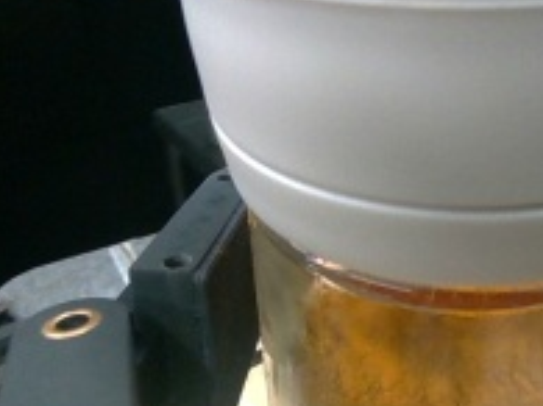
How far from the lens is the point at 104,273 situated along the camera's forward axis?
0.65 meters

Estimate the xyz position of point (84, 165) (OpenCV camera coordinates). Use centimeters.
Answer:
(-31.2, -6.7, 112.2)

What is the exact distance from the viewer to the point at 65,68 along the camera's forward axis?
105.5cm

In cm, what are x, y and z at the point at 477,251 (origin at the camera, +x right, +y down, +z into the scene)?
(2.0, 0.5, 5.7)

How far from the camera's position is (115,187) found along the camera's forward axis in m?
1.16

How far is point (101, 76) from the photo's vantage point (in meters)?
1.07

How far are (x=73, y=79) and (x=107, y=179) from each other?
184 mm

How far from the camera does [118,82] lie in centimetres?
108.5

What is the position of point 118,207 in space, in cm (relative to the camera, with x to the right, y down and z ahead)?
(-26.7, 0.5, 116.8)

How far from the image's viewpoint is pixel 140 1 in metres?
1.05

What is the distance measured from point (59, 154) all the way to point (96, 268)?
1.633 ft

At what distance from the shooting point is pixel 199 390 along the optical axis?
8.0 centimetres

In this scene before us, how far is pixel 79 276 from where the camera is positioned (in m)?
0.65

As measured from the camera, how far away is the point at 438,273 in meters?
0.06
